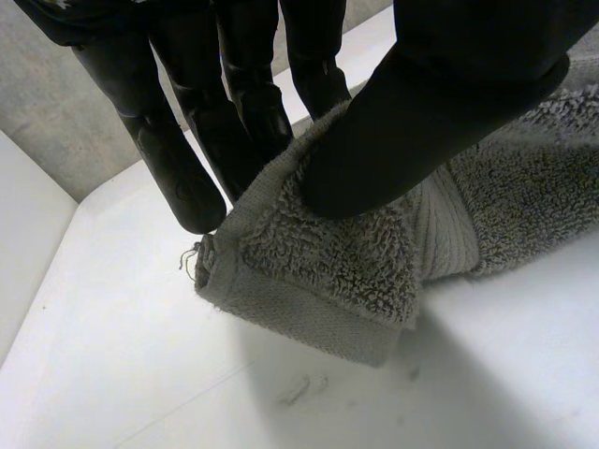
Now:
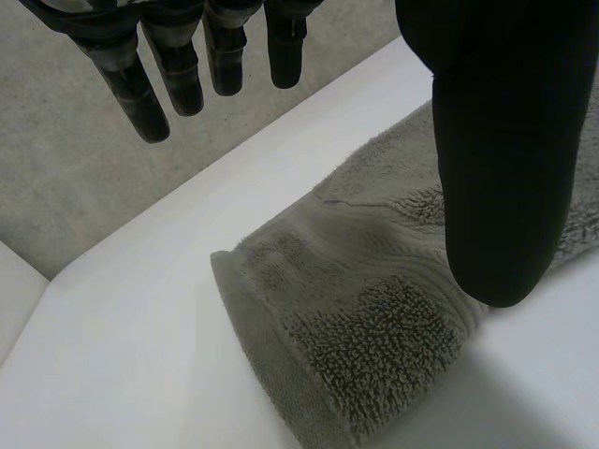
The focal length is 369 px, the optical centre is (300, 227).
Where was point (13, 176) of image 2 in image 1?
[43, 94]
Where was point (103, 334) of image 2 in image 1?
[148, 248]
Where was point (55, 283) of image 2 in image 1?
[84, 206]
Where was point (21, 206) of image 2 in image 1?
[50, 126]
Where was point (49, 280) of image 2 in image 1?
[77, 202]
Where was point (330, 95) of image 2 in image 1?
[369, 32]
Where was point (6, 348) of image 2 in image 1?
[46, 259]
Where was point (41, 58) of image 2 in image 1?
out of view
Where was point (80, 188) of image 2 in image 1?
[108, 112]
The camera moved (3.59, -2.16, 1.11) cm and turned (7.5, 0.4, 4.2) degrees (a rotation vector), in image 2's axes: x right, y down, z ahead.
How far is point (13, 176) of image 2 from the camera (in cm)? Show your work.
In image 1: (43, 94)
Lens distortion: small
With the camera's turn undone = (43, 94) rotated by (-7.5, -0.4, -4.2) degrees = (41, 164)
Shift in x = 41 - 13 = 28 px
Pixels from centre = 41 - 300 = -259 px
Depth = (focal length · move right - pixels from centre · move ahead) / shift = (369 · 3.59 - (-259) · 1.11) / 28 = (1324.71 - (-287.49)) / 28 = 1612.2 / 28 = 57.6 cm
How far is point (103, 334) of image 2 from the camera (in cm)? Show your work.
In image 1: (148, 248)
Lens distortion: small
With the camera's turn undone = (148, 248) rotated by (-7.5, -0.4, -4.2) degrees = (146, 309)
Shift in x = 146 - 103 = 43 px
Pixels from centre = 146 - 300 = -154 px
Depth = (focal length · move right - pixels from centre · move ahead) / shift = (369 · 3.59 - (-154) · 1.11) / 43 = (1324.71 - (-170.94)) / 43 = 1495.65 / 43 = 34.8 cm
